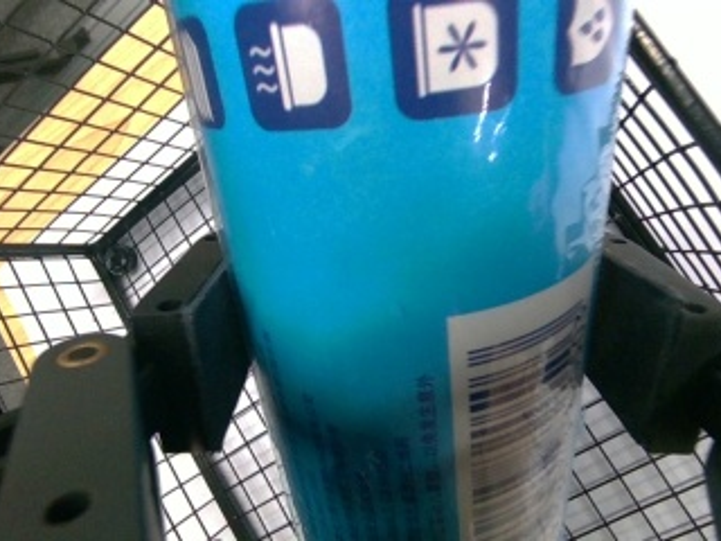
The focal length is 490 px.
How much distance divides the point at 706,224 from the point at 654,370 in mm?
107

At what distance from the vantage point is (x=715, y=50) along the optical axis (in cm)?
15.0

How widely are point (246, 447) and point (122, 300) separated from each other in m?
0.09

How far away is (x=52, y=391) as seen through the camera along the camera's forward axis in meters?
0.06

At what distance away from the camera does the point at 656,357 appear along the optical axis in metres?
0.07

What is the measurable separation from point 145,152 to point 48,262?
6.9 centimetres

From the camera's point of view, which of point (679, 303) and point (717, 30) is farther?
point (717, 30)

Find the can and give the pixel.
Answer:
(408, 271)

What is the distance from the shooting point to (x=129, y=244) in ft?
0.77

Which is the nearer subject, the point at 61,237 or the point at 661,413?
the point at 661,413

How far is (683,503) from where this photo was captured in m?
0.16

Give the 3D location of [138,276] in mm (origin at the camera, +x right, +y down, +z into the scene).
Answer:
(-104, 3, 232)

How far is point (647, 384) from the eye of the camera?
0.255 ft

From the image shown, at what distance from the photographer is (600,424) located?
0.17 meters

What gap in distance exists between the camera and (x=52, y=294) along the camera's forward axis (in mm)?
225

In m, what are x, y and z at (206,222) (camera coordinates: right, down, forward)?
(-0.068, -0.022, 0.220)

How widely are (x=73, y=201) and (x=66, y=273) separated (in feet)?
0.12

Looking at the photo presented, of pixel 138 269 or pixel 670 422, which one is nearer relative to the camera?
pixel 670 422
